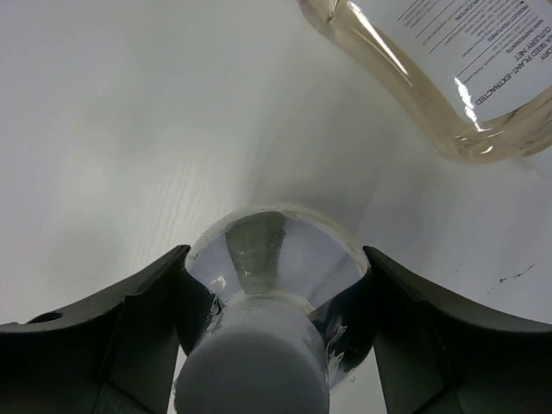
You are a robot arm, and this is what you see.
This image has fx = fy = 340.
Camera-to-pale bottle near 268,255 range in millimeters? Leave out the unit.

101

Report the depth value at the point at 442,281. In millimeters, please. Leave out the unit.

224

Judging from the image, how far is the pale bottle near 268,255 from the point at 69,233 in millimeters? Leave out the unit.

222

